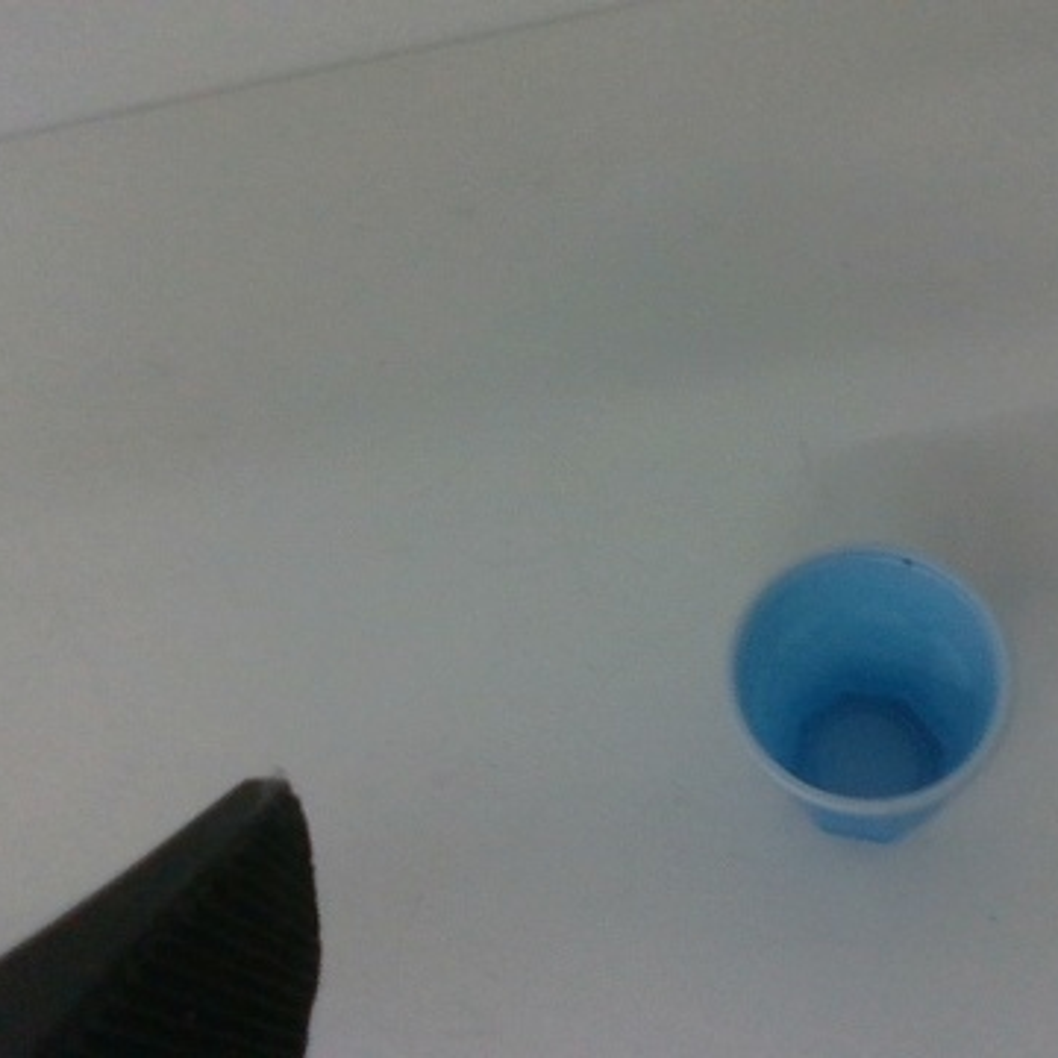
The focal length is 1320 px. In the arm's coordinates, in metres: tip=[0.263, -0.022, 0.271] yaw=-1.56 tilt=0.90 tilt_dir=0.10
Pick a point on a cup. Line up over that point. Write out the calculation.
Cup: pixel (868, 697)
Where the gripper would land: below the picture
Offset right in the picture ≈ 0.032 m
Offset up in the picture ≈ 0.133 m
Picture right, in the arm's axes = (cos(yaw), sin(yaw)) = (cos(-1.56), sin(-1.56)) = (0.011, -1.000)
Picture up, in the arm's axes = (-sin(yaw), cos(yaw)) = (1.000, 0.011)
Move = offset right × picture right + offset up × picture up = 0.032 × (0.011, -1.000) + 0.133 × (1.000, 0.011) = (0.133, -0.031) m
Target = tip + move = (0.263, -0.022) + (0.133, -0.031) = (0.396, -0.053) m
Length of the move = √(0.133² + (-0.031)²) = 0.137 m
Lined up already (within 0.02 m)? 0.137 ≥ 0.02, so no
